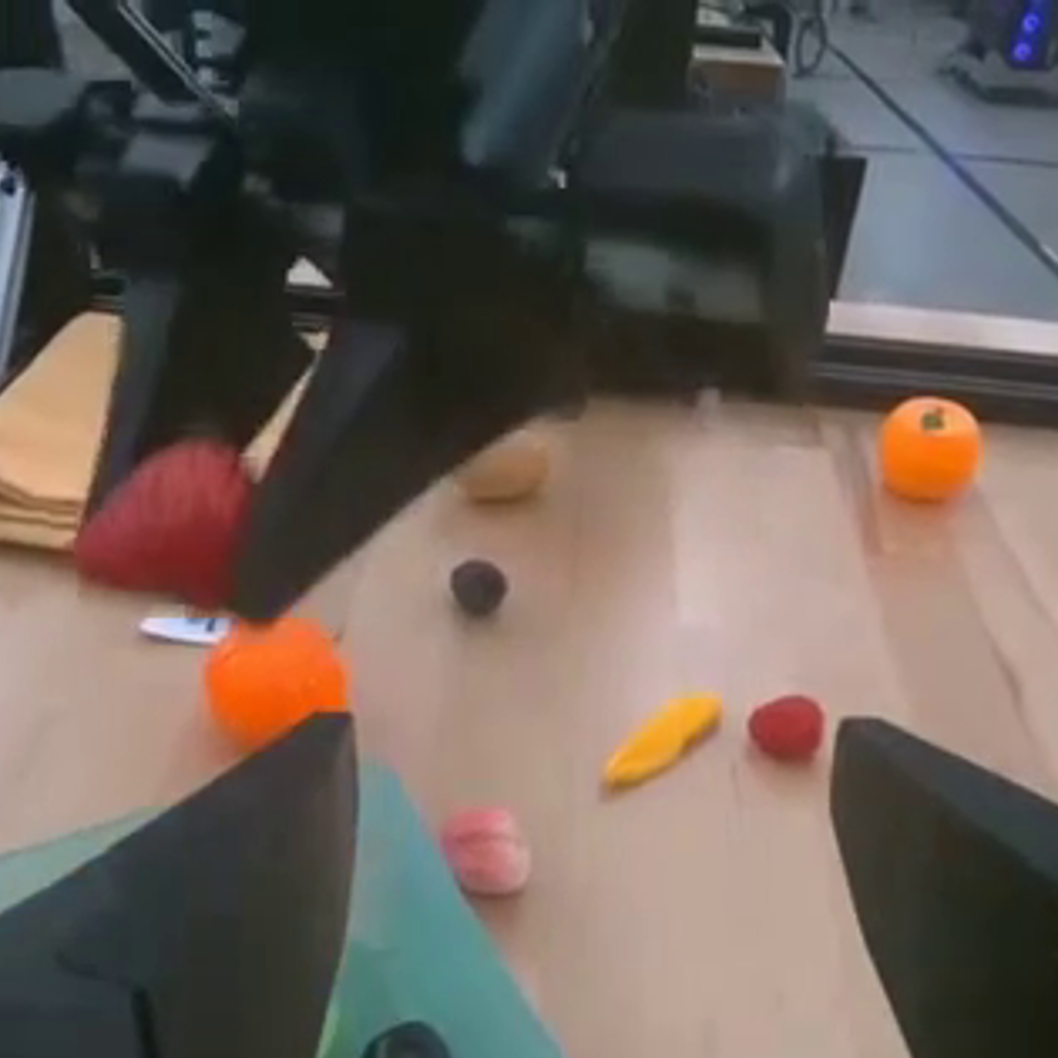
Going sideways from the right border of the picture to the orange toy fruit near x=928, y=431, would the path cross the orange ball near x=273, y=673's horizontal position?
no
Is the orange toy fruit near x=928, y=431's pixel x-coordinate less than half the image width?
no
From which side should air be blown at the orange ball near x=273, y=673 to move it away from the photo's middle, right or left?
right
